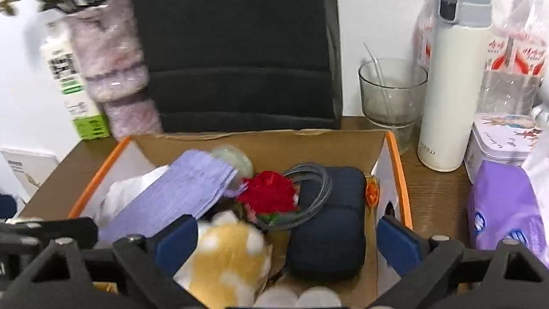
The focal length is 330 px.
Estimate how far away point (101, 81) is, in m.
0.410
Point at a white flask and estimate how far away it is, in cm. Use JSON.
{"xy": [453, 81], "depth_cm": 30.7}
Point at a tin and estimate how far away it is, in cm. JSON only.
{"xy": [500, 143], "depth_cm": 30.9}
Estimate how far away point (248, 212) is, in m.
0.308
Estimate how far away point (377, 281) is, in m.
0.270
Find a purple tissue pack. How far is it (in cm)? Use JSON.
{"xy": [510, 212], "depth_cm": 23.0}
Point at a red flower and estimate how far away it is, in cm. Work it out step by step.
Position in the image: (268, 192)
Opposite edges: (236, 201), (295, 187)
Span in the image = √((295 − 236)² + (201 − 187)²) = 61 px
Actual span ≈ 6.0 cm
Distance = focal length × actual span / span in the image = 330 × 6.0 / 61 = 32.5 cm
